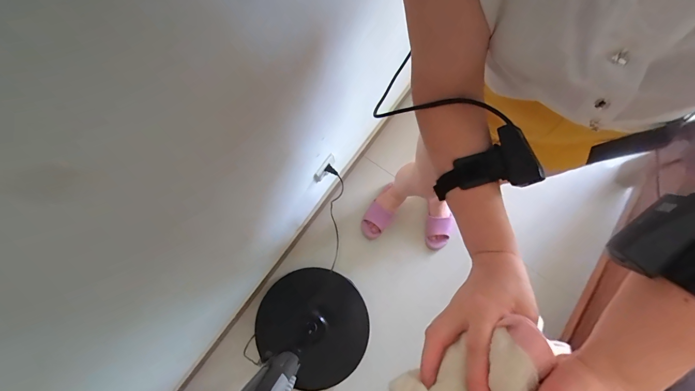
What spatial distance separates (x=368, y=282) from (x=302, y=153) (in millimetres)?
640

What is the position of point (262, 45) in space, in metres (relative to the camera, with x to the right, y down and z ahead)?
(-0.106, -0.188, 0.381)

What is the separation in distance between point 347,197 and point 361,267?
278 mm

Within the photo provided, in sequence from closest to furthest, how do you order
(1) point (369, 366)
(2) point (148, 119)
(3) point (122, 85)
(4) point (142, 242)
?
(3) point (122, 85) → (2) point (148, 119) → (4) point (142, 242) → (1) point (369, 366)

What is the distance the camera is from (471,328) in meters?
0.289

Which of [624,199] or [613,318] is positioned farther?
[624,199]

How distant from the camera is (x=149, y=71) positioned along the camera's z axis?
234mm

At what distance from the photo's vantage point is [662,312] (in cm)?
23.0

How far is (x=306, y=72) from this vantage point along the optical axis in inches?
20.67

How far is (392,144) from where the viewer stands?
126.2 cm

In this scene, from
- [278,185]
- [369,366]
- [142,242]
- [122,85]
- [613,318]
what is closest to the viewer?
[122,85]

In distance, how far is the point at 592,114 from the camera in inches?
11.64

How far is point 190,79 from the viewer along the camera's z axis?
293mm

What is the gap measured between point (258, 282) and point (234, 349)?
1.019 ft

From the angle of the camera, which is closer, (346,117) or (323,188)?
(346,117)

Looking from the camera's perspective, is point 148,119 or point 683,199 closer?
point 683,199

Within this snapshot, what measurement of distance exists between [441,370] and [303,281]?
0.888m

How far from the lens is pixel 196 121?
0.355m

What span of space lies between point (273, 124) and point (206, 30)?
0.948 feet

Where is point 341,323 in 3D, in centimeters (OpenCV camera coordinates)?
(-2.1, 46.1, 109.4)

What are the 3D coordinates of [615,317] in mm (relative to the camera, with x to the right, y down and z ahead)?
(224, 102, 254)

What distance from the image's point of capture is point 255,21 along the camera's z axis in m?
0.339

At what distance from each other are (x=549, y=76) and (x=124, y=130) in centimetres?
38.8
